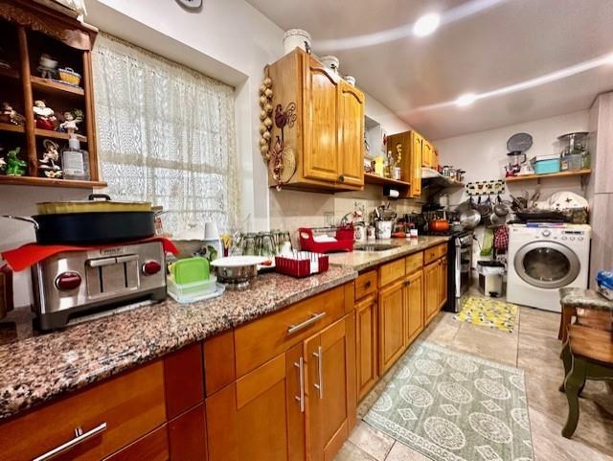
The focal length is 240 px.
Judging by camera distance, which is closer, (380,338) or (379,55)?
(380,338)

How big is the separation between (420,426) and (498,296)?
2.76m

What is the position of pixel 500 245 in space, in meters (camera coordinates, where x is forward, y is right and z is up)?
(3.53, 2.80, -0.22)

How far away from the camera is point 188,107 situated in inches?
54.1

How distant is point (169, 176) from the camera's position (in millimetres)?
1312

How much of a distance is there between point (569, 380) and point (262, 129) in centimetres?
216

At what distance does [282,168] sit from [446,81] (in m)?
2.01

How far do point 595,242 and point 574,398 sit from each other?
2624 mm

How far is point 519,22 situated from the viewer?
64.4 inches

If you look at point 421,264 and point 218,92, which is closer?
point 218,92

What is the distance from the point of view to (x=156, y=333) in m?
0.60

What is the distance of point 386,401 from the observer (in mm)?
1518

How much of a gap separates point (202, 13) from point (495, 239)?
4.25 metres

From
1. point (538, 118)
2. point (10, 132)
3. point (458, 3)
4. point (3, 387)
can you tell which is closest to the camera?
point (3, 387)

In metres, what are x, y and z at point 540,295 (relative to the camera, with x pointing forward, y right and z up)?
(2.84, 2.73, -0.76)

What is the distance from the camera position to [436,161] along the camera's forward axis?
3578 millimetres

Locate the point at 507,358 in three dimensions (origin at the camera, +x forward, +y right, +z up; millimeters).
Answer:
(1911, 1571, -1005)

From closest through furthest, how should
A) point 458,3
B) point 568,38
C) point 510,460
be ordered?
point 510,460
point 458,3
point 568,38

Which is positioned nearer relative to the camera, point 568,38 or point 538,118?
point 568,38

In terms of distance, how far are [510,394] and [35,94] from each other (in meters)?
2.80

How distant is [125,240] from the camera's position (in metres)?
0.75

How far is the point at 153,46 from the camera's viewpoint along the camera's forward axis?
121cm

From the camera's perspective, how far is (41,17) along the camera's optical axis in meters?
0.78
